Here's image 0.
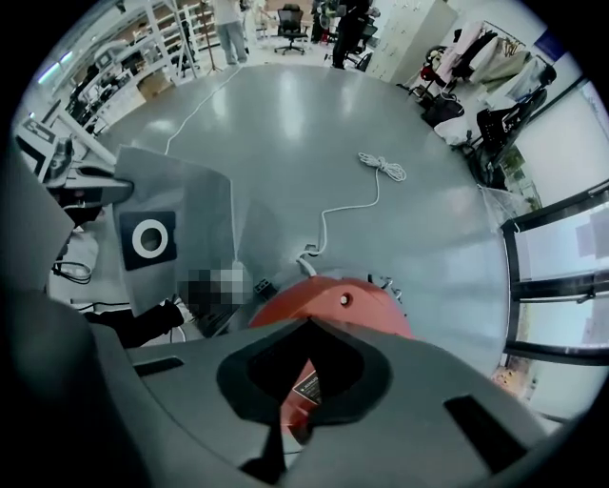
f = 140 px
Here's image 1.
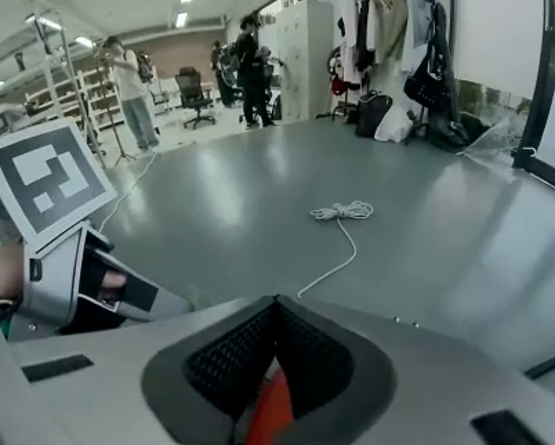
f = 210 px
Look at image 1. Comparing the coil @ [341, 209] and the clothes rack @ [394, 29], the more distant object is the clothes rack.
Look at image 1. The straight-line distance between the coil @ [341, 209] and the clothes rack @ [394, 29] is one hundred seventy-one centimetres.
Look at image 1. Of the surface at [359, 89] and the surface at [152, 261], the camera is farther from the surface at [359, 89].
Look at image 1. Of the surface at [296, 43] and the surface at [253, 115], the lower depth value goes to the surface at [296, 43].
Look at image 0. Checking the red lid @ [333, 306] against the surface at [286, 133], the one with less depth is the red lid @ [333, 306].
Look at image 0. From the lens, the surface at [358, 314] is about thirteen centimetres away.
